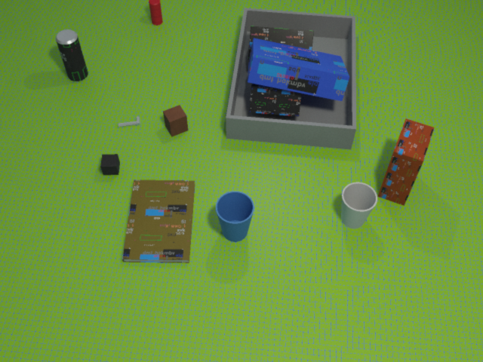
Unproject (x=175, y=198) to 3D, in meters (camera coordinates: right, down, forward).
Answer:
(-0.146, 0.039, 1.277)

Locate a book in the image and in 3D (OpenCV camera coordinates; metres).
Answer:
(160, 222), at (-0.175, 0.089, 1.242)

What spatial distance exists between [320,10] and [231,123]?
0.55m

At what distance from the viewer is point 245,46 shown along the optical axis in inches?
62.27

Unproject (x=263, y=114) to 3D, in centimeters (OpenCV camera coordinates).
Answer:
(5.5, -16.6, 143.8)

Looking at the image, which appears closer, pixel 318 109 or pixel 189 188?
pixel 189 188

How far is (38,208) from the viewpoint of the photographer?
1.28m

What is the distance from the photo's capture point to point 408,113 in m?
1.45

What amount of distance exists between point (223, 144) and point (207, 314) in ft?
1.41

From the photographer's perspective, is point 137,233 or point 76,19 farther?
point 76,19

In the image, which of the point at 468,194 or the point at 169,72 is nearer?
the point at 468,194

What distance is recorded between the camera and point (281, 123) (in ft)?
4.36

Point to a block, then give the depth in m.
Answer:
(110, 164), 1.302 m

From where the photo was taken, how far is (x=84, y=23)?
1.64m

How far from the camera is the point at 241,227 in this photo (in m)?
1.17

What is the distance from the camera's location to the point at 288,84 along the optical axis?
52.33 inches

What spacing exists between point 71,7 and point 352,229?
1.04m

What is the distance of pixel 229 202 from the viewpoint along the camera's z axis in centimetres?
120.9

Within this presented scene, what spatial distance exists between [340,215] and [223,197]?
0.898ft
